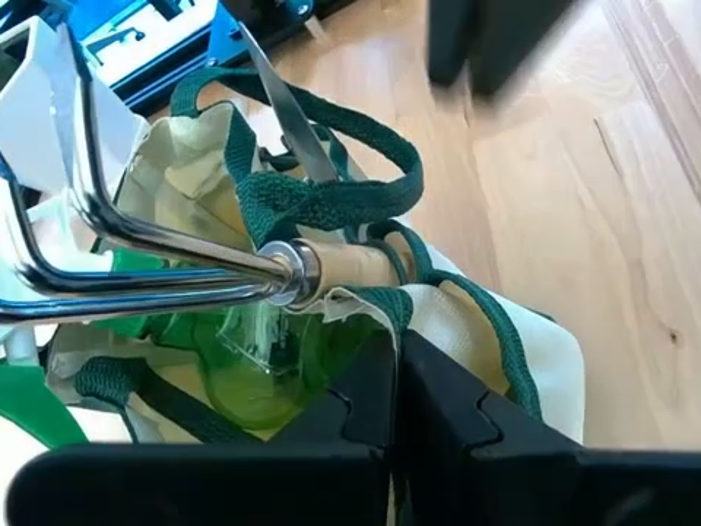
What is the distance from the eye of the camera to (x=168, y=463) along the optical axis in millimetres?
35

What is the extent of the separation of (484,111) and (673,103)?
0.103 metres

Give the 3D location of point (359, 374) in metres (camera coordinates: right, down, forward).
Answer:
(0.002, 0.019, 0.080)

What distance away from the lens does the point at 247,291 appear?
101 millimetres

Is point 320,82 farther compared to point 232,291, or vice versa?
point 320,82

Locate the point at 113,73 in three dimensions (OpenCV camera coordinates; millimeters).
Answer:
(-295, -235, 583)

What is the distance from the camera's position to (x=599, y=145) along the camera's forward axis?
25.8cm

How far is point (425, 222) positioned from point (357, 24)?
0.758 ft

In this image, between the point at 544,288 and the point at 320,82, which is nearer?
the point at 544,288

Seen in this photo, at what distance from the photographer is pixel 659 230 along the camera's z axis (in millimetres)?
224

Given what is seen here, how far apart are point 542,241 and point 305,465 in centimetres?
24.0

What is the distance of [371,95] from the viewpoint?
367 millimetres

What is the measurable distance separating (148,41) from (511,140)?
495 mm

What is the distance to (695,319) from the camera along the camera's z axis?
20.1 centimetres

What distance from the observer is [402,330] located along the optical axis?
4.09 inches

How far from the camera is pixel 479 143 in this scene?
29.8cm

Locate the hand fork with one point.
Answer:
[164, 241]

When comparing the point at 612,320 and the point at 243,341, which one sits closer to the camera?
the point at 243,341
